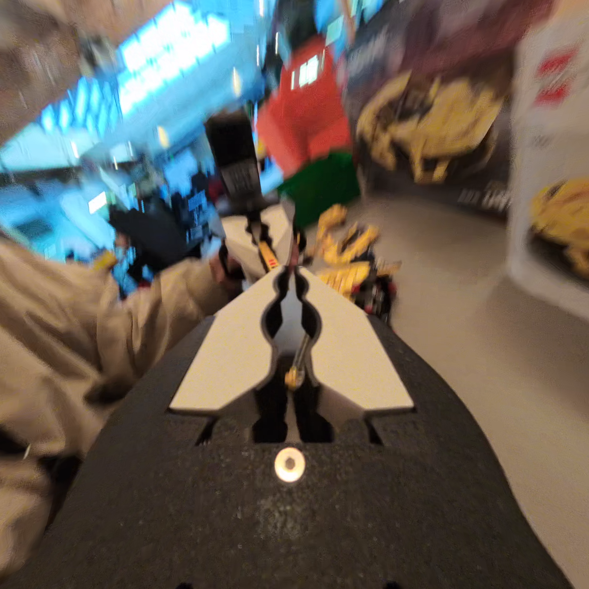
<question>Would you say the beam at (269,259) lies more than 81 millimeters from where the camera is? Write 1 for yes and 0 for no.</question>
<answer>1</answer>
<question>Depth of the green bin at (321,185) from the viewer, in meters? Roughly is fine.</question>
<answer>Relative to the camera, the green bin at (321,185) sits at a depth of 0.59 meters.</answer>
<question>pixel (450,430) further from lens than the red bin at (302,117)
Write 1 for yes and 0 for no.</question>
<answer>0</answer>
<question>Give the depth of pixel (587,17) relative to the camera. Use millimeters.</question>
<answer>Seen from the camera, pixel (587,17) lies at a depth of 128 millimeters.</answer>
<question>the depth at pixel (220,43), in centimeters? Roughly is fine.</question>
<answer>Pixel (220,43) has a depth from the camera of 451 centimeters.</answer>
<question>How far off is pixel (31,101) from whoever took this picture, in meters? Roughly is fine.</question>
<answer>From the viewpoint of this photo, pixel (31,101) is 3.71 meters away.</answer>
